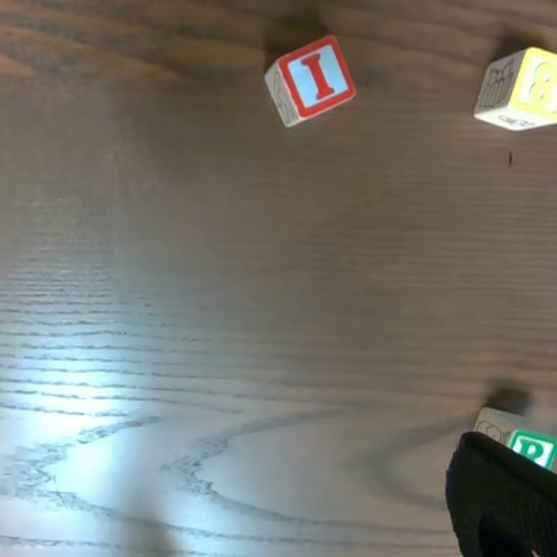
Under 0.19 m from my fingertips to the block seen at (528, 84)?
No
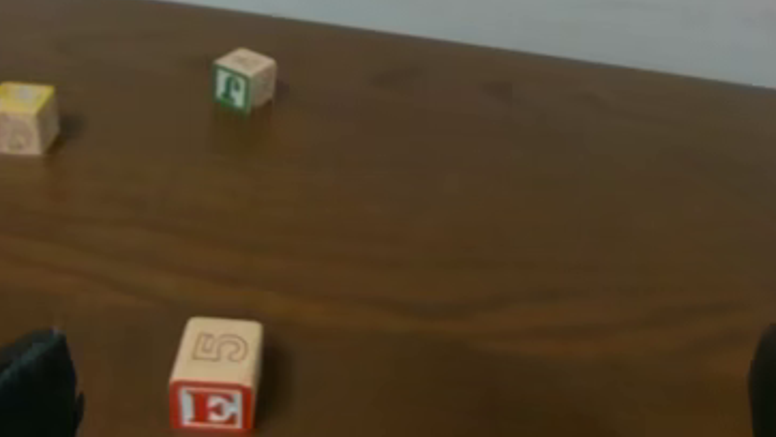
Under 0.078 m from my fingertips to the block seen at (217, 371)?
No
